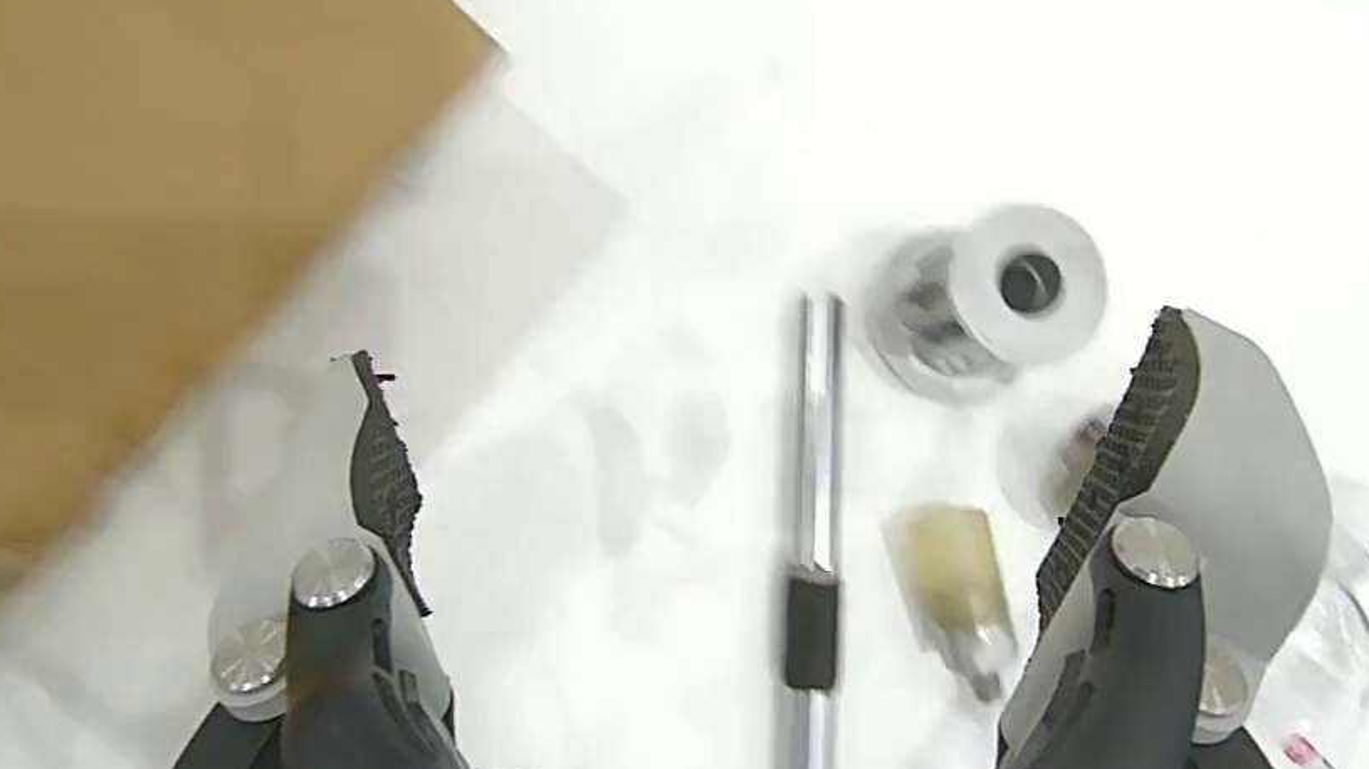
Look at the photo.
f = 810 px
The Euclidean distance from the metal rod @ (815, 455) to the silver pulley @ (993, 296) measures 8.4 cm.
From the image, the width of the small amber vial is estimated at 3.0 cm.
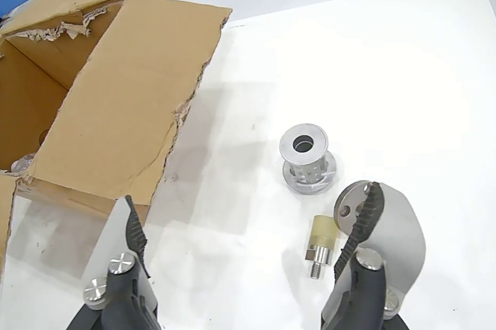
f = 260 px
The Euclidean distance from the flanged metal spool @ (307, 162) to the flat metal disc @ (350, 209) measures 6.1 cm.
From the image, the width of the small threaded fitting is estimated at 2.5 cm.
